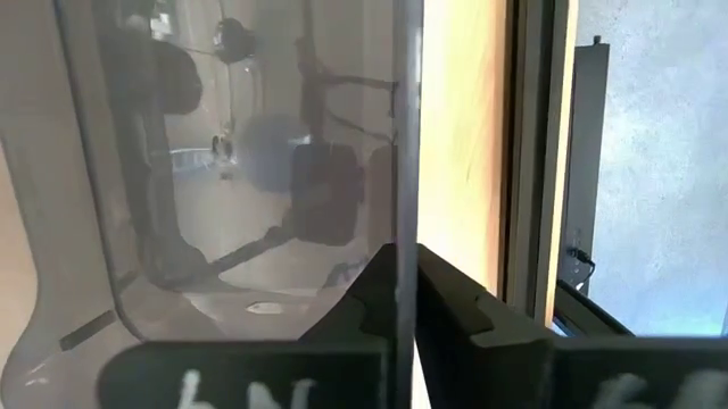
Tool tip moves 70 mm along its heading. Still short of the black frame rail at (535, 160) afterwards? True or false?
true
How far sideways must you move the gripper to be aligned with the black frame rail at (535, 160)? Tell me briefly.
About 76 mm right, I think.
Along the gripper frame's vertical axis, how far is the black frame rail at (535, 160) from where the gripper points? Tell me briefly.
12 mm up in the tool frame.
